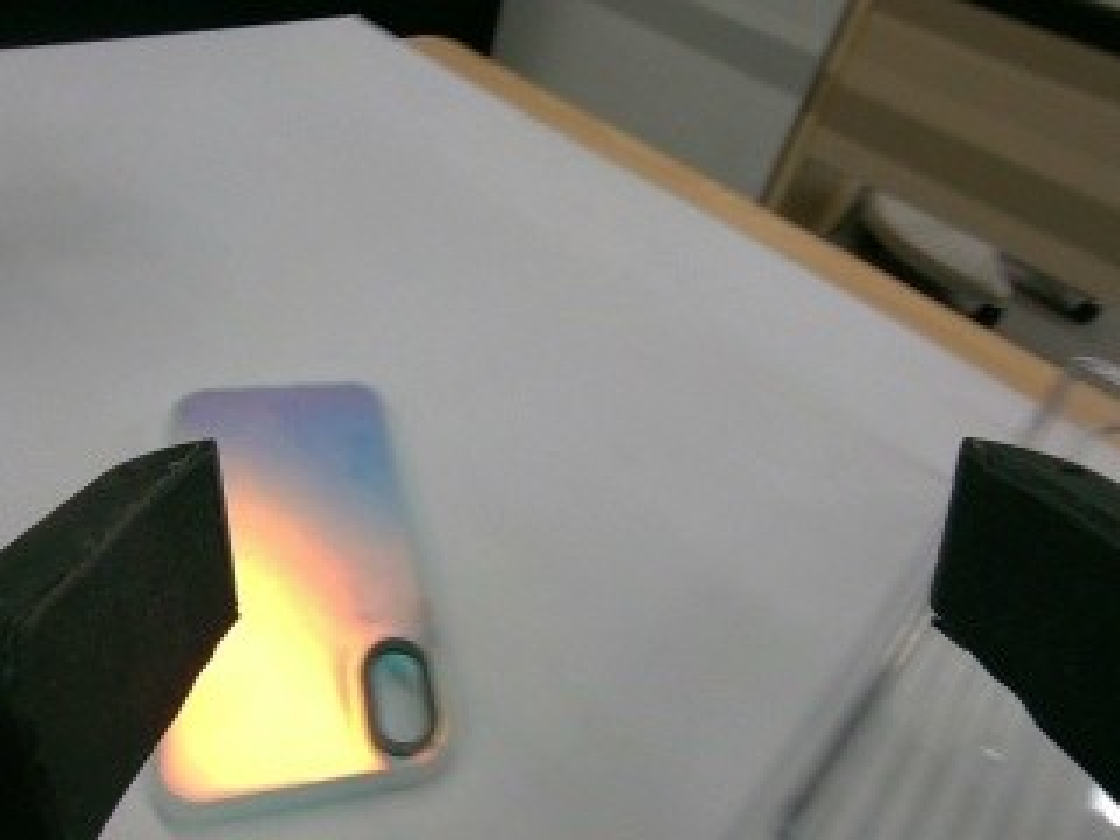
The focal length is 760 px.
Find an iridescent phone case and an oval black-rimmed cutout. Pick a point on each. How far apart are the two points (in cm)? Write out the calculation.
Iridescent phone case: at (309, 722), depth ≈ 20.2 cm
Oval black-rimmed cutout: at (397, 652), depth ≈ 21.8 cm
Offset in the image plane ≈ 2.5 cm
Depth offset = 21.8 - 20.2 = 1.6 cm
Straight-line distance = √(offset in the image plane² + depth offset²) = √(2.5² + 1.6²) = 3.0 cm
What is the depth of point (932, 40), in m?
1.24
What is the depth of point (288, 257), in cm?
35.7
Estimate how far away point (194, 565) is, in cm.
8.3
